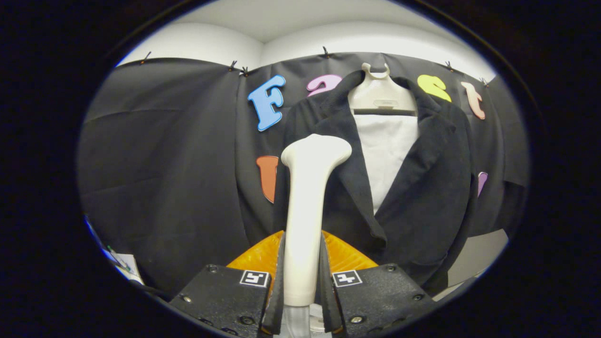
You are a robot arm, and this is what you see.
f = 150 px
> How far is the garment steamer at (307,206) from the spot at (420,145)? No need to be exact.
20cm
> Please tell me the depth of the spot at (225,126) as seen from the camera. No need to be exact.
79cm
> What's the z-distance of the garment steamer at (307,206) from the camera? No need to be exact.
13cm
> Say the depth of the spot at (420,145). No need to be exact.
18cm
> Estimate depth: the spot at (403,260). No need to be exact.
18cm
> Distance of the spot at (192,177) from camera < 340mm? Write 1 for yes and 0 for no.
0
